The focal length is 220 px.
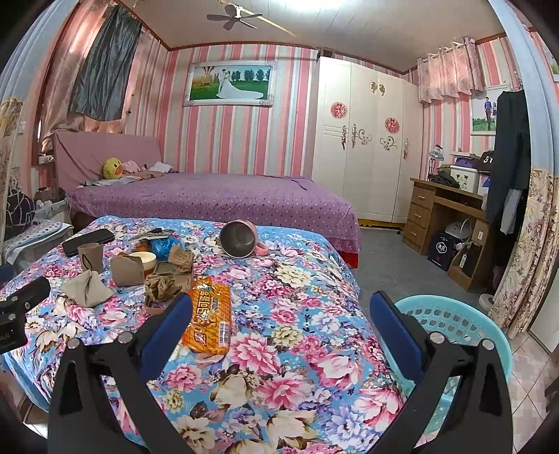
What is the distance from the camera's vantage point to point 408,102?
2.191 metres

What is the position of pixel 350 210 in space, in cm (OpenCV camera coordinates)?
(39.8, -10.7, 116.1)

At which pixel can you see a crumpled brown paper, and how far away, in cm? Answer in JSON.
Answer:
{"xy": [161, 286], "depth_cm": 25.3}

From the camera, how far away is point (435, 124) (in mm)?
2058

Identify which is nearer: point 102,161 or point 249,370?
point 249,370

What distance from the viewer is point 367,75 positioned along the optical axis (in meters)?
2.081

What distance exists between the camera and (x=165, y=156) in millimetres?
2816

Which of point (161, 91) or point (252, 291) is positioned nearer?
point (252, 291)

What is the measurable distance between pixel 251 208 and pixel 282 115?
88.11 inches

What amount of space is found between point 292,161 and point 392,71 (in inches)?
95.83

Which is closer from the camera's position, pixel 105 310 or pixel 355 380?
pixel 355 380

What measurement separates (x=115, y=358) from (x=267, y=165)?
3080mm

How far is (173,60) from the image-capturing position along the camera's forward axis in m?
2.295

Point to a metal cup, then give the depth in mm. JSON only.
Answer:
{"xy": [239, 239], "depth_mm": 468}

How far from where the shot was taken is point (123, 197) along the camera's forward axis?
1.095 metres

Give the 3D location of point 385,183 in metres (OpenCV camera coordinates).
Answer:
(1.355, -0.587, 2.500)

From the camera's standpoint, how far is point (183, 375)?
0.167m

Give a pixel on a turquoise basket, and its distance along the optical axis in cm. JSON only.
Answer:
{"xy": [454, 321], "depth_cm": 28.1}

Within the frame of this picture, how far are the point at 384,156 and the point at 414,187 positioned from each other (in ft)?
2.123

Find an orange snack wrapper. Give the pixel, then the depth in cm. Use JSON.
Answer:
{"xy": [210, 318], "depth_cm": 24.7}

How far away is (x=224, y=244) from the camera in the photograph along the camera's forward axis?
0.445 m
